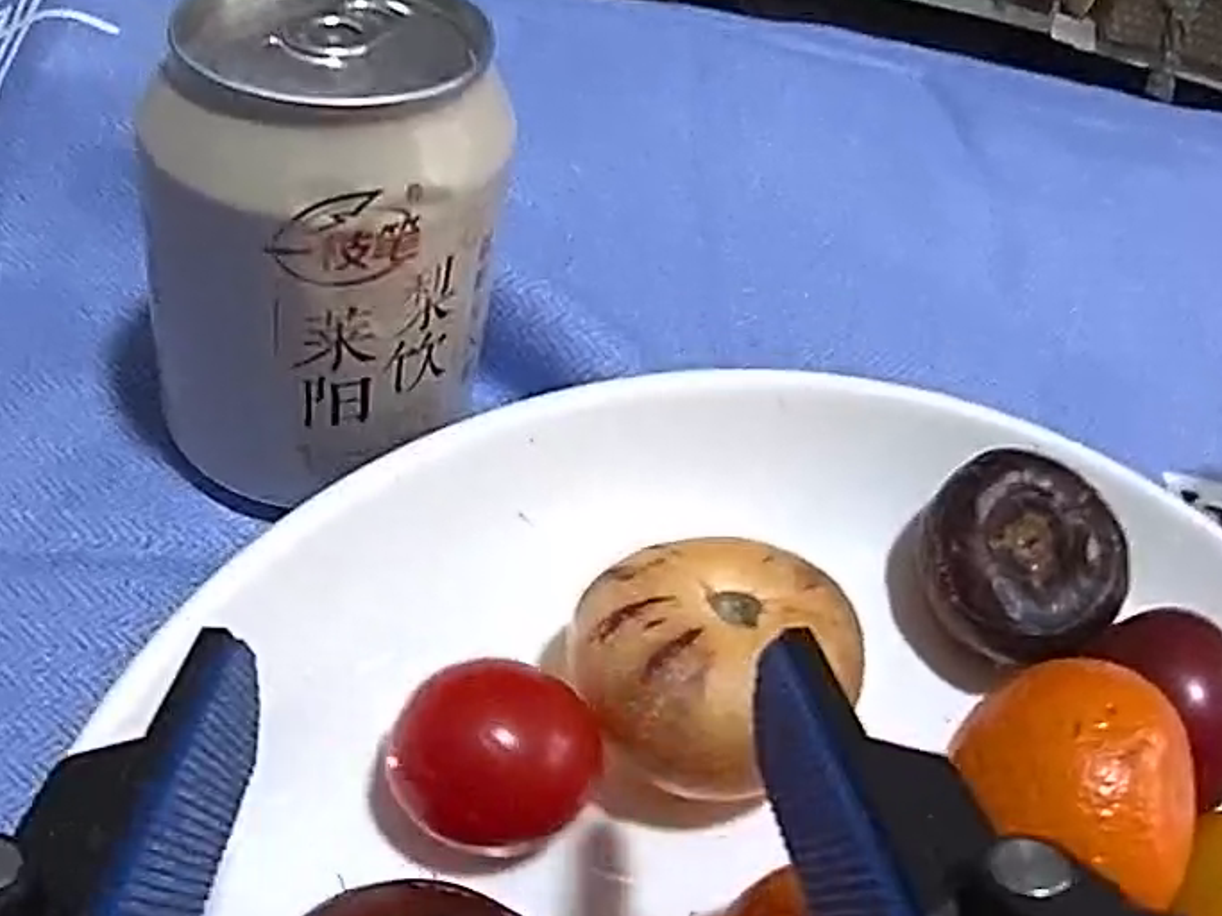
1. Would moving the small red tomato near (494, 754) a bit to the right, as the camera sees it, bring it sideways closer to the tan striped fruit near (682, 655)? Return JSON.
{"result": "yes"}
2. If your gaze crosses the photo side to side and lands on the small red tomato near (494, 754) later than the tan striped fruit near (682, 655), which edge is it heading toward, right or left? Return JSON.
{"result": "left"}
